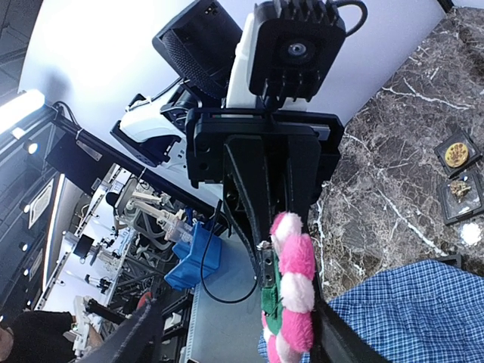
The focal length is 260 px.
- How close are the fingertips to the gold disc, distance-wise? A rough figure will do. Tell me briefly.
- The distance from the fingertips to the gold disc is 42 cm.
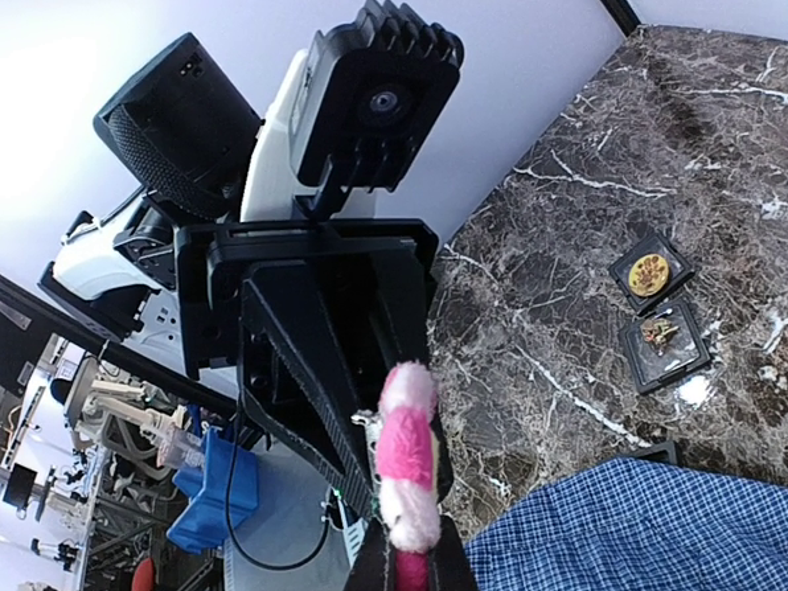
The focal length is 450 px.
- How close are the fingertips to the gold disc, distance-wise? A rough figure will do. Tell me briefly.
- The distance from the fingertips to the gold disc is 38 cm.
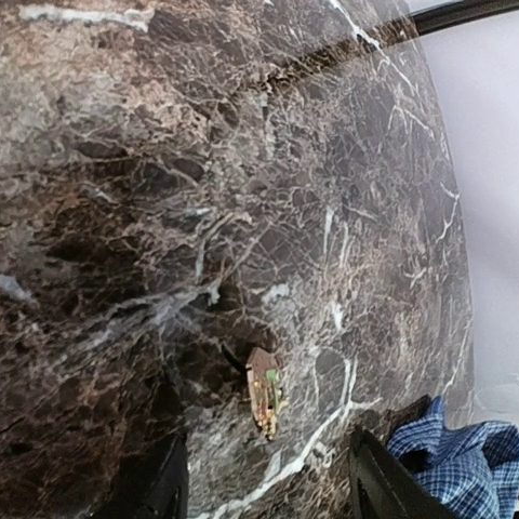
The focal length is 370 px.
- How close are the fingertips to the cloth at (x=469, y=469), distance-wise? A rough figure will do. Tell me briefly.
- The distance from the fingertips to the cloth at (x=469, y=469) is 18 cm.
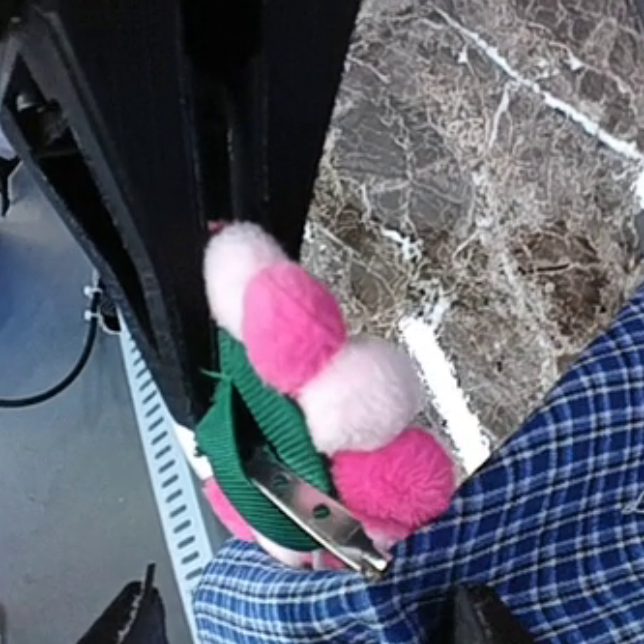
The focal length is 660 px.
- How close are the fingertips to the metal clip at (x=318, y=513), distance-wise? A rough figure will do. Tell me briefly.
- The distance from the fingertips to the metal clip at (x=318, y=513) is 2 cm.
